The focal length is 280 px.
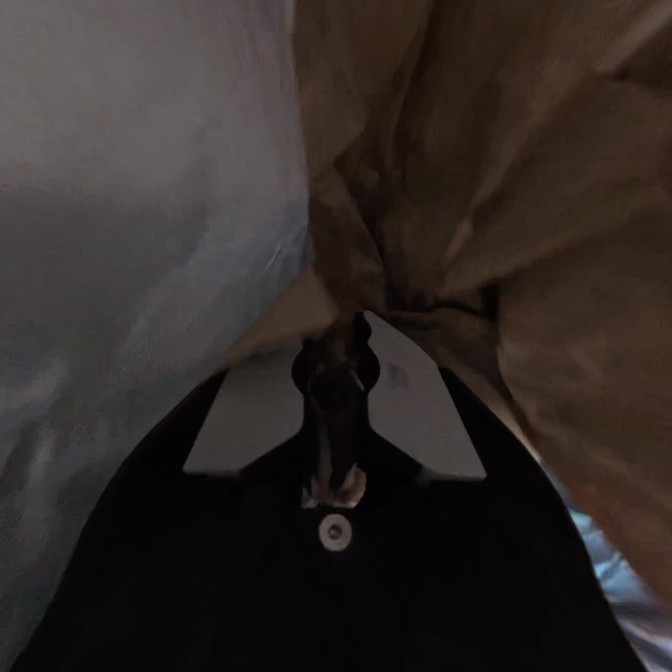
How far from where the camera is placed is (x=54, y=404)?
0.248ft

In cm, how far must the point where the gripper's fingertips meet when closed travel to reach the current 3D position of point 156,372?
8.2

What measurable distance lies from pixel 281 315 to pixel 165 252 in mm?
36

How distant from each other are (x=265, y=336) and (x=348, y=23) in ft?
0.288

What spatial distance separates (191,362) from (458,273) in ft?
0.281

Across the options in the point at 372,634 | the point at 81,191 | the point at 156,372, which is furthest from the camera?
the point at 156,372

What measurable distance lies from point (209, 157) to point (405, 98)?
0.254 feet

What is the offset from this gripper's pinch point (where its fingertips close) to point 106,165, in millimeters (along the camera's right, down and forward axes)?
(-62, -38, -67)

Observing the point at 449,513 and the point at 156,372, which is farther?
the point at 156,372

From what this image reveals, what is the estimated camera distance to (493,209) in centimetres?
6.3

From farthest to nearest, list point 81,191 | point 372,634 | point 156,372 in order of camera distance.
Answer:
1. point 156,372
2. point 81,191
3. point 372,634

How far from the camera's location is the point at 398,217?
4.66 inches

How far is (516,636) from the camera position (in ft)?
0.129

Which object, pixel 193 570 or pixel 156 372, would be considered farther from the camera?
pixel 156 372

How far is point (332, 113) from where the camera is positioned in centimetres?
11.0

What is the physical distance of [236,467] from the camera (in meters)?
0.063

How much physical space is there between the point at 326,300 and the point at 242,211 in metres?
0.039

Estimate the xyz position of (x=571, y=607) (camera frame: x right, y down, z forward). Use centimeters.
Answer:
(3.7, 4.2, 4.4)

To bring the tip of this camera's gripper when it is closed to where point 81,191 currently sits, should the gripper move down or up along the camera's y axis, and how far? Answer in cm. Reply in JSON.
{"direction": "up", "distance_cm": 2.2}

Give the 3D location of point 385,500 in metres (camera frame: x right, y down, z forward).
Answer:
(0.016, 0.054, 0.093)

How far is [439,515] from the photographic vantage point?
0.054 m

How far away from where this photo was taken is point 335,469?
0.385 ft

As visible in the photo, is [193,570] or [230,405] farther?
[230,405]

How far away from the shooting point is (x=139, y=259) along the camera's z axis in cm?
7.2

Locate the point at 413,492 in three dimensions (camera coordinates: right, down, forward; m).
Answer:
(0.016, 0.033, 0.059)

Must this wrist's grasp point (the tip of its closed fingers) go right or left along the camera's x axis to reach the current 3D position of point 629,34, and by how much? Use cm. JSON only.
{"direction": "right", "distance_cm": 4.4}

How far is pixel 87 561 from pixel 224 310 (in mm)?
60
